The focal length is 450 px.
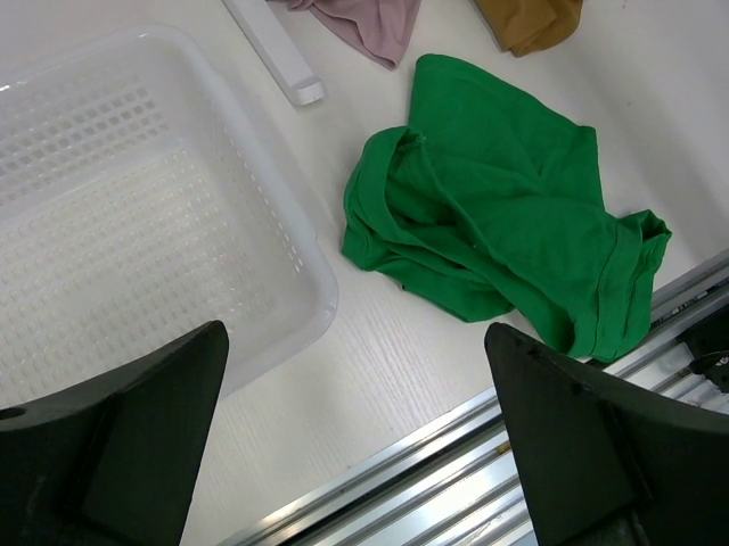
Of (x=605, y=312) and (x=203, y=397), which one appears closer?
(x=203, y=397)

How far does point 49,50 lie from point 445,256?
41.8 centimetres

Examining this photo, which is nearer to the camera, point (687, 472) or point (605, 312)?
point (687, 472)

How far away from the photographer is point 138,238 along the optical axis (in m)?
0.393

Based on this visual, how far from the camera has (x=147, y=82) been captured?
1.140ft

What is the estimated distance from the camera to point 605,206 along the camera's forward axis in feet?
1.505

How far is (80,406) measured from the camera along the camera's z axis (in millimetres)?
77

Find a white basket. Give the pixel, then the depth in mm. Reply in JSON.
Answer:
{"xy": [114, 228], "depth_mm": 391}

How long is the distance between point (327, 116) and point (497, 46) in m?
0.204

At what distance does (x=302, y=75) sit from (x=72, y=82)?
19.0cm

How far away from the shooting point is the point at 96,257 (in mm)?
386

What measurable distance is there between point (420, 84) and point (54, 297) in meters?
0.390

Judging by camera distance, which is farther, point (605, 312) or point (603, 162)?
point (603, 162)

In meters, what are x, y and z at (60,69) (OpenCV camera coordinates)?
(-0.214, -0.145, 0.308)

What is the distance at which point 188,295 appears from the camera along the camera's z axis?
39.0cm

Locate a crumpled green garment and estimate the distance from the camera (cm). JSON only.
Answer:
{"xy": [501, 239], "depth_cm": 39.0}

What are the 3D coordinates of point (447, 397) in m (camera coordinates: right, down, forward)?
(0.074, 0.111, 0.407)

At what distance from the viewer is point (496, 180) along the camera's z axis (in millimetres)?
416

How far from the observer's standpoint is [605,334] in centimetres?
36.9
